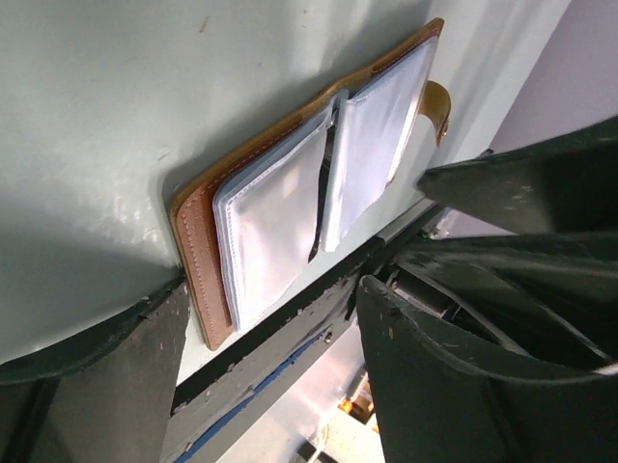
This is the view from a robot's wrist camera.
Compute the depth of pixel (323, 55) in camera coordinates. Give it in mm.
145
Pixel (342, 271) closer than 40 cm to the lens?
yep
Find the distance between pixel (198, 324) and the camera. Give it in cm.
17.5
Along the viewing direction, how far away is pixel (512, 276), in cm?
16.3
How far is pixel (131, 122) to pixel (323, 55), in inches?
3.1
